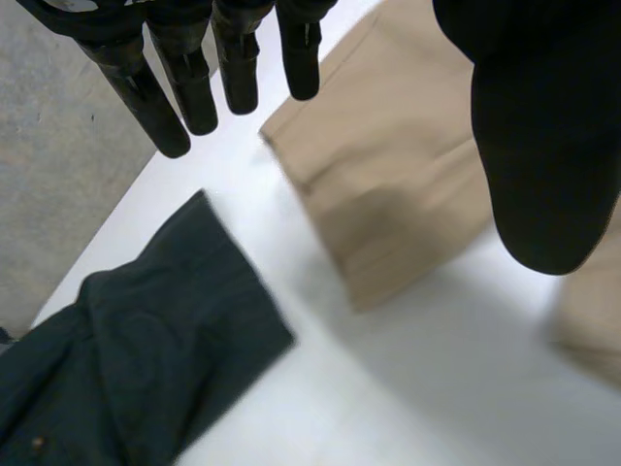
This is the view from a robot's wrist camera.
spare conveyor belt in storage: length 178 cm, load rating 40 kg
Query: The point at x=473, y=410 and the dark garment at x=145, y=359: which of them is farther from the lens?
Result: dark garment at x=145, y=359
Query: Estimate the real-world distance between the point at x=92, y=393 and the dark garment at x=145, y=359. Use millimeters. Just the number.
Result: 56
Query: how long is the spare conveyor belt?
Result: 178 cm
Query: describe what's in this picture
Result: A black robot hand reaches over a white surface with dark and tan pieces of clothing or fabric lying on it.
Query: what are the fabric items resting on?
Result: They're on a smooth white surface, like a tabletop.
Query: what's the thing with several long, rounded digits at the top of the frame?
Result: a robot hand or gripper
